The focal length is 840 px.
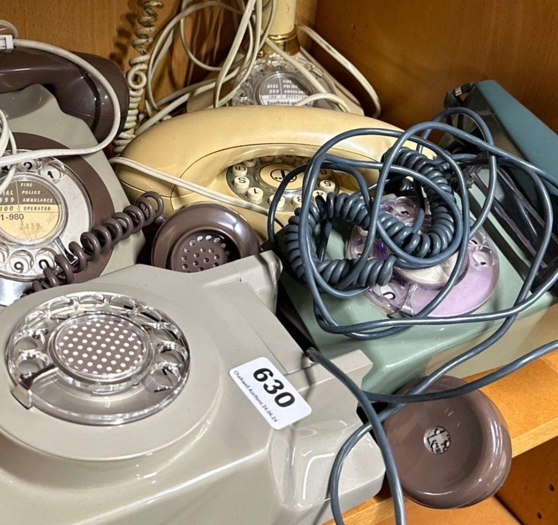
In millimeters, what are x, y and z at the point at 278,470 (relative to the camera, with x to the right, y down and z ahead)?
(-1, 113, 477)

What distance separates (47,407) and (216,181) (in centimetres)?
36

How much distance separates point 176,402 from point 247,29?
482mm

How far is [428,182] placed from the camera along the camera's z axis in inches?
23.1

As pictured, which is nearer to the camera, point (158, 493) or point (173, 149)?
point (158, 493)

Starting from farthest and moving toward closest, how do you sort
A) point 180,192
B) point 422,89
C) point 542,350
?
point 422,89, point 180,192, point 542,350

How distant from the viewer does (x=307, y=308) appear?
594 millimetres

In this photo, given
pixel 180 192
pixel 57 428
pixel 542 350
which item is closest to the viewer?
pixel 57 428

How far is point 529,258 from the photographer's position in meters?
0.63

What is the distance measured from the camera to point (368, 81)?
2.96 feet

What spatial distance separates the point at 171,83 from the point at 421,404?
1.56 ft

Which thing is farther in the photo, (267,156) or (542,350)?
(267,156)

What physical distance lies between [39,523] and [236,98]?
1.70 feet

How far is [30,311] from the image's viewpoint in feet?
1.59

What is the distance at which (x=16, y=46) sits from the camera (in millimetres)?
677

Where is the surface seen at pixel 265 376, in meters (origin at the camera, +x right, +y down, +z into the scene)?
(-0.01, 0.07, 0.50)

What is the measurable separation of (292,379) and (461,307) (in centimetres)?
15

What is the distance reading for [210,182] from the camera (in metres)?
0.74

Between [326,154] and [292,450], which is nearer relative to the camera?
[292,450]

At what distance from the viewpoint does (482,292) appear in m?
0.61

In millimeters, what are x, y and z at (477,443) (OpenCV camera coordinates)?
(128, 117, 580)

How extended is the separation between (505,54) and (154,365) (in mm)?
435

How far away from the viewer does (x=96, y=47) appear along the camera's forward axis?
2.72ft
